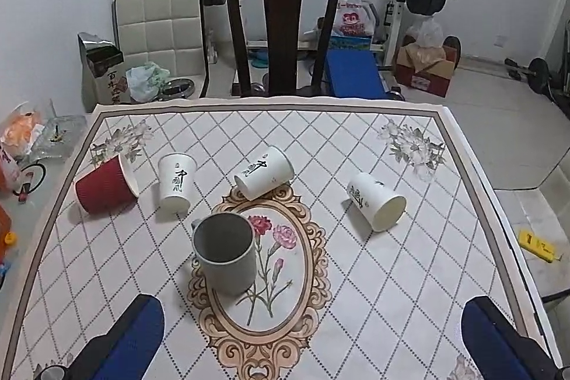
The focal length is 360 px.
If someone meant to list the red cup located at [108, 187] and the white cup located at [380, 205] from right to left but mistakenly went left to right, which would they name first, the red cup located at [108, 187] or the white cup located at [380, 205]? The red cup
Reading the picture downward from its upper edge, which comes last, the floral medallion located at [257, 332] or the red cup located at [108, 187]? The floral medallion
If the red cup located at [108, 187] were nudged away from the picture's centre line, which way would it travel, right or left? Left
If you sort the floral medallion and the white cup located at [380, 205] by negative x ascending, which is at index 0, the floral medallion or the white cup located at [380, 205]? The white cup
